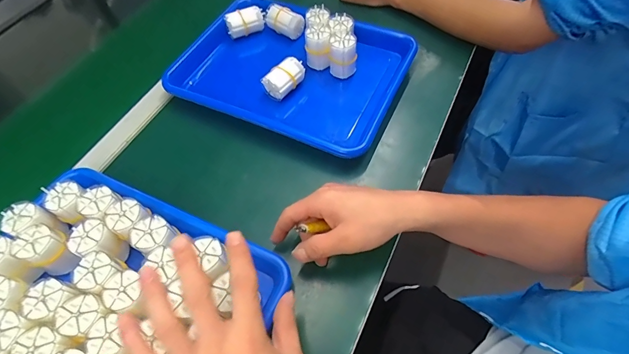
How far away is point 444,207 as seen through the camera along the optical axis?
0.349m

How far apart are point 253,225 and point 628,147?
2.257 ft

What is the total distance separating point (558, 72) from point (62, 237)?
71.3 centimetres

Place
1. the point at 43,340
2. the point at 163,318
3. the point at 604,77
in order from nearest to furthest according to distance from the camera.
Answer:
the point at 163,318, the point at 43,340, the point at 604,77

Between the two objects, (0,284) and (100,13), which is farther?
(100,13)

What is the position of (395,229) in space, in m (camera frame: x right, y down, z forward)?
(0.080, 0.052, 0.342)

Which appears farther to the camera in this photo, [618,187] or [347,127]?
[618,187]

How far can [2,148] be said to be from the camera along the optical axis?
1007 mm

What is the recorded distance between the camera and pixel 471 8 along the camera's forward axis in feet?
1.755

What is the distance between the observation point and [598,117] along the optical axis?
23.42 inches

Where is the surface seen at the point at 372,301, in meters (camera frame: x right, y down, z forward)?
(0.063, 0.135, 0.379)

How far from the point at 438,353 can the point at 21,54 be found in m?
2.608

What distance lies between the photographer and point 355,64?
539 mm

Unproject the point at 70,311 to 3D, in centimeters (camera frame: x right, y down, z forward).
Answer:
(-22.6, 12.5, 32.6)

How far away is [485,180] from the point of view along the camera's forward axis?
856 mm

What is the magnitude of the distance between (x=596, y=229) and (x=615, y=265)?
0.046 meters

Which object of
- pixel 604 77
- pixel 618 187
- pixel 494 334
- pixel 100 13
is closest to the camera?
pixel 494 334

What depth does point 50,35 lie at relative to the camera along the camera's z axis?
5.915ft

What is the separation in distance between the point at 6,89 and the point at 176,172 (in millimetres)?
2375

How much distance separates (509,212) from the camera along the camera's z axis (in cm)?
36.3

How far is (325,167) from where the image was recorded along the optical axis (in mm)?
468

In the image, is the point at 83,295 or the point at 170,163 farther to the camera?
the point at 170,163

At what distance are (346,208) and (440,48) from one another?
0.390m
